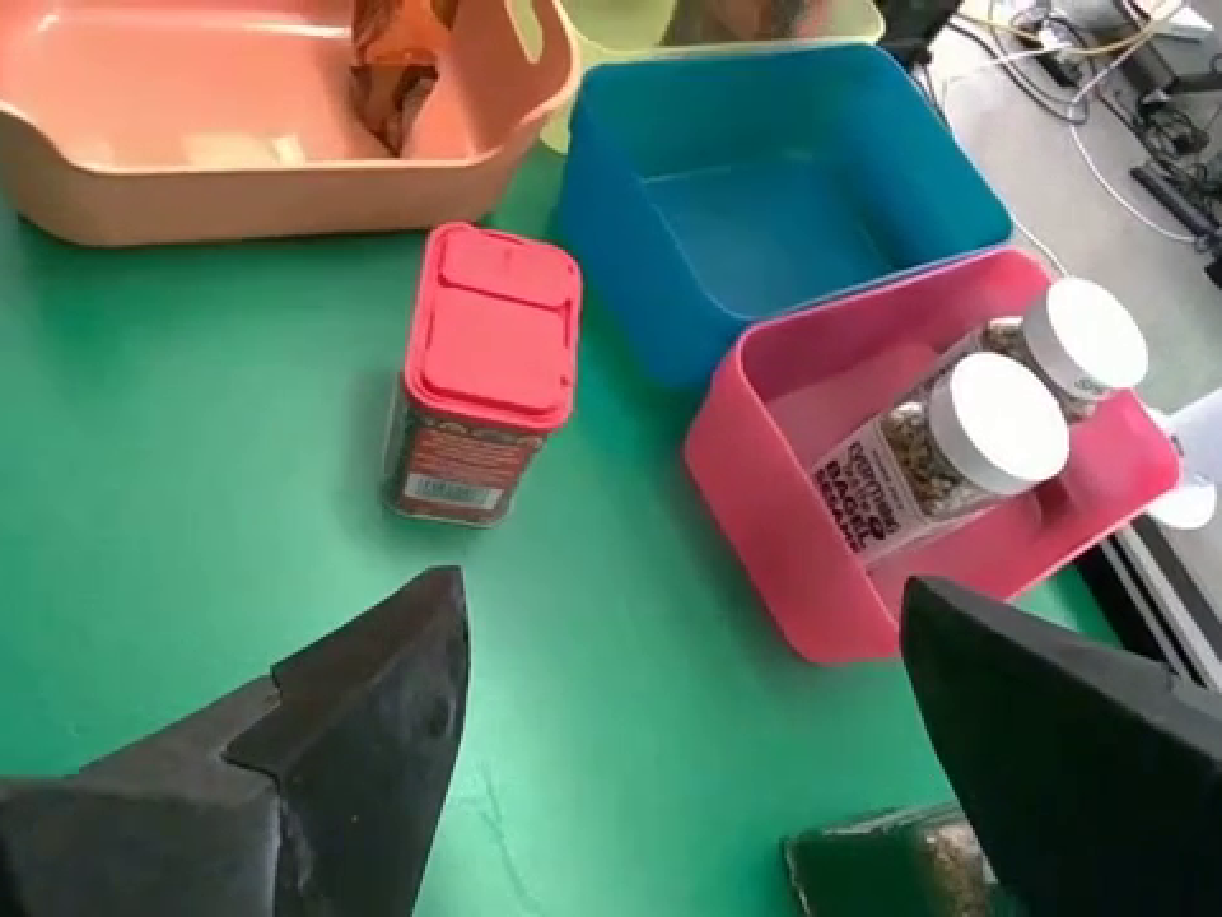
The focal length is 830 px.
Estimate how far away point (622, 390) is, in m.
0.35
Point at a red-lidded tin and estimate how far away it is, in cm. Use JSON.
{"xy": [474, 365], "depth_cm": 23.0}
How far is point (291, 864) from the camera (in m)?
0.06
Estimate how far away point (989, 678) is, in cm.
9.0
